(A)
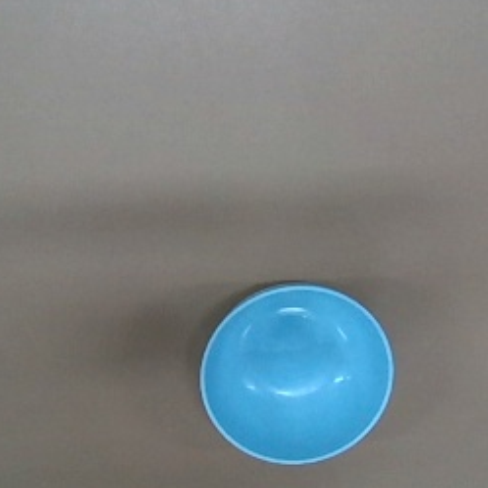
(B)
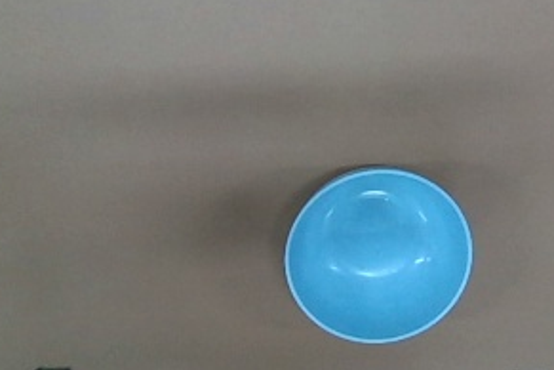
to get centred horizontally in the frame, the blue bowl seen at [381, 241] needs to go left.
